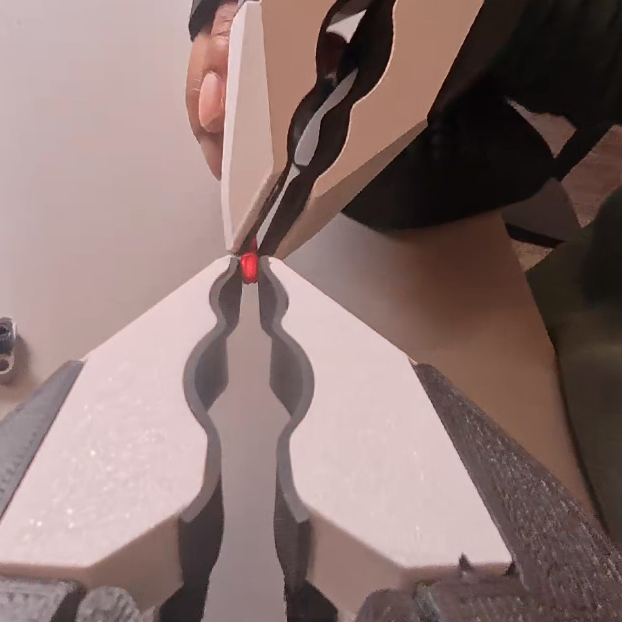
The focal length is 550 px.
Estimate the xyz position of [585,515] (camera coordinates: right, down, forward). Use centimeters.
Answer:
(3.5, 2.6, 7.5)

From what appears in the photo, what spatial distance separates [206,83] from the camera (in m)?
0.169

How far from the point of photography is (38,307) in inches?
7.76

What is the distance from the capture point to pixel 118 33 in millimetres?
317

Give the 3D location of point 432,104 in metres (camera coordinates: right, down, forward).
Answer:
(0.034, -0.061, 0.166)

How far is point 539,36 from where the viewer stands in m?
0.328

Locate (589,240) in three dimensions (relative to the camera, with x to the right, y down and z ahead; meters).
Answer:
(0.143, -0.037, 0.305)

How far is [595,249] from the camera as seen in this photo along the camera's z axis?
296 mm

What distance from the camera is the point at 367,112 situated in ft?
0.511

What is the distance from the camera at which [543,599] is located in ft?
0.212

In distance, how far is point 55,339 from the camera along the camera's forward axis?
193 millimetres

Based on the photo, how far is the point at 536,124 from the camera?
29.62 inches
